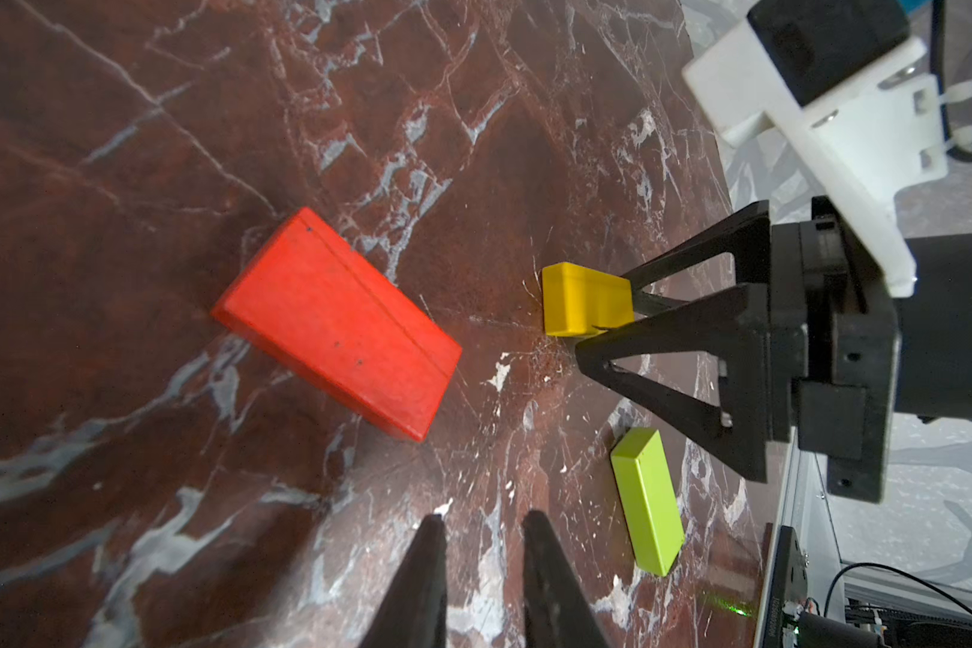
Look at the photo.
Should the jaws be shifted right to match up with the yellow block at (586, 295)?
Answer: yep
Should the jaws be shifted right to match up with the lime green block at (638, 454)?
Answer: yep
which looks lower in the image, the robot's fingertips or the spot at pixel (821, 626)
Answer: the spot at pixel (821, 626)
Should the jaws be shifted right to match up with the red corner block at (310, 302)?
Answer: nope
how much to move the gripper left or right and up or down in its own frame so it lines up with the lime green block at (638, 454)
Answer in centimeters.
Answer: right: 7.5, down: 6.3
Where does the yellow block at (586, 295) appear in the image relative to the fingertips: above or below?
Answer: above
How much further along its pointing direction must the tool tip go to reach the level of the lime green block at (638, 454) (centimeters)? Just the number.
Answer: 8.3
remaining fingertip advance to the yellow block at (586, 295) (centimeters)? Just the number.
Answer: 10.3
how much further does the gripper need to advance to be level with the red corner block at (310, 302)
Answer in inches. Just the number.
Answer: 0.9
